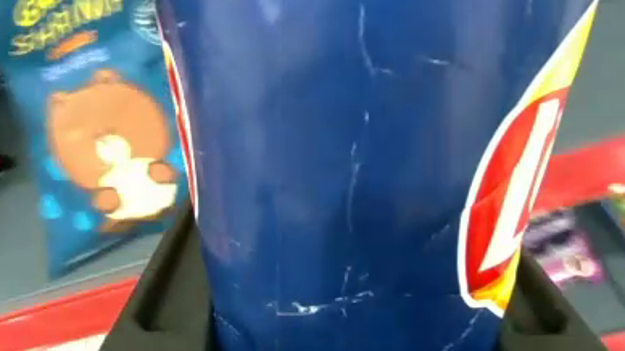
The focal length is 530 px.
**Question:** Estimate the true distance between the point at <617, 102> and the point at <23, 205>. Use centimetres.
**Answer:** It comes to 48.4 centimetres.

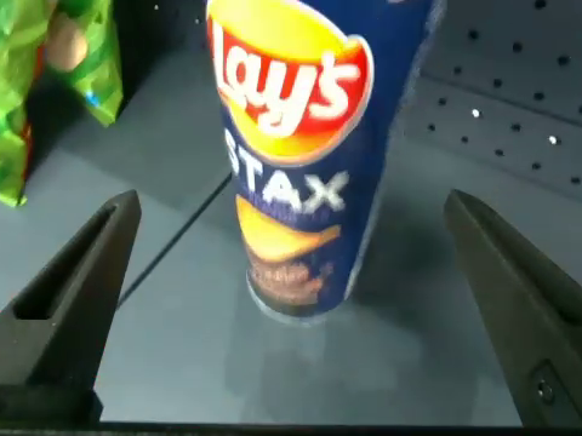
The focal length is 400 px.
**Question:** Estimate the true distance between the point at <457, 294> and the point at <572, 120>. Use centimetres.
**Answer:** It comes to 12.6 centimetres.

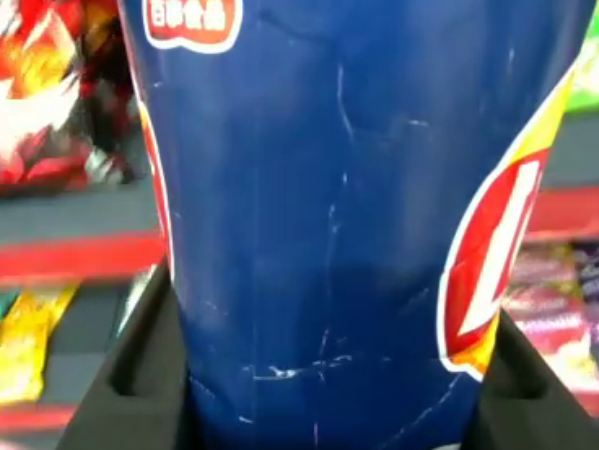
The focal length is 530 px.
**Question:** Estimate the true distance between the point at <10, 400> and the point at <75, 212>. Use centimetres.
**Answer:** It comes to 51.4 centimetres.

